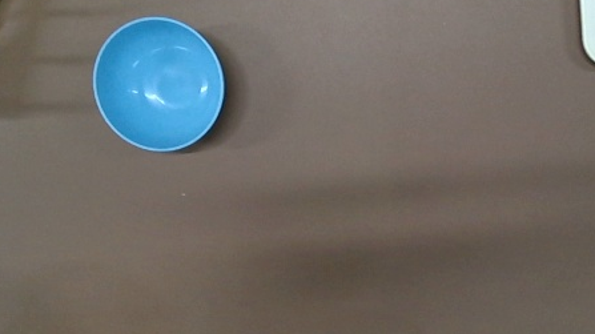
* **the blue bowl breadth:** 5 in
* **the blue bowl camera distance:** 22 in
